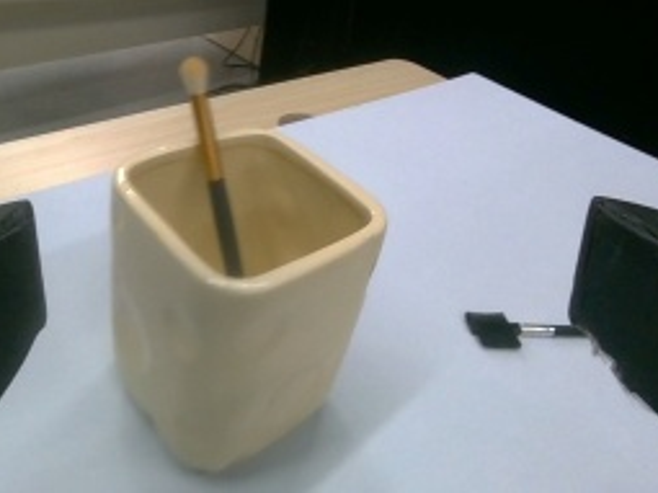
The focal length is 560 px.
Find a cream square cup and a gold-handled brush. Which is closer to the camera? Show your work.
Cream square cup: at (228, 344), depth ≈ 17.5 cm
Gold-handled brush: at (194, 68), depth ≈ 21.8 cm
Depths: 17.5 < 21.8
Closer: cream square cup
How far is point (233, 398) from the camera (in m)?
0.191
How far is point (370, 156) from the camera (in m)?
0.458
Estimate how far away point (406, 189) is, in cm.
42.4
